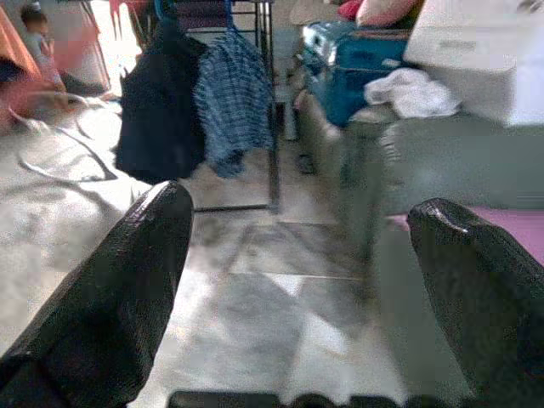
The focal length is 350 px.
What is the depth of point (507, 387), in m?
0.07
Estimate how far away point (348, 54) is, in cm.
98.9
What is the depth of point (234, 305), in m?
1.03
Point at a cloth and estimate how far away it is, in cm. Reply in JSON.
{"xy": [416, 97], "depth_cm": 83.7}
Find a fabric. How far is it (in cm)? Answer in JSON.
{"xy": [233, 93], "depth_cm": 80.0}
